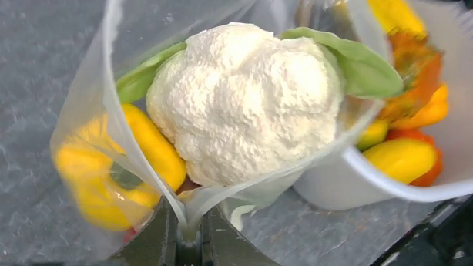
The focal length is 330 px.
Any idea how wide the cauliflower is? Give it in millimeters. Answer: That'd be about 98 mm.
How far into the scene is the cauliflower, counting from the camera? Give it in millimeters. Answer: It's about 156 mm away.
